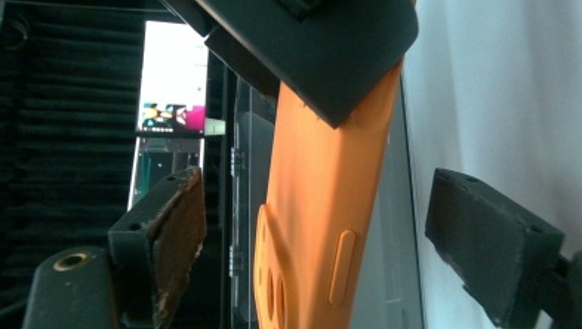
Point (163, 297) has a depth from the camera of 8.5 cm.
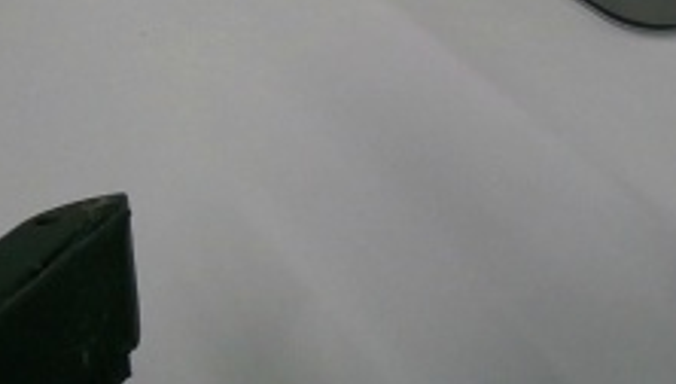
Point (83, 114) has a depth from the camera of 17.8 cm.
